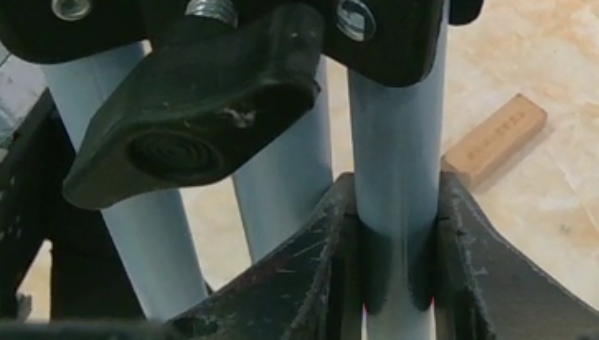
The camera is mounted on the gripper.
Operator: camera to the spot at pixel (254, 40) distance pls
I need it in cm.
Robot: 9 centimetres
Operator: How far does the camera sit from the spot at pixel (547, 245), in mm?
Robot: 400 millimetres
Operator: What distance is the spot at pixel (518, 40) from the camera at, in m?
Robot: 0.49 metres
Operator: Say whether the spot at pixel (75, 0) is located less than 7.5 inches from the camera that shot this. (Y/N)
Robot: Y
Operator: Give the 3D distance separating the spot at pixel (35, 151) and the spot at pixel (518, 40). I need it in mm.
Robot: 384 millimetres
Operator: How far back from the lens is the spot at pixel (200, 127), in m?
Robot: 0.09 metres
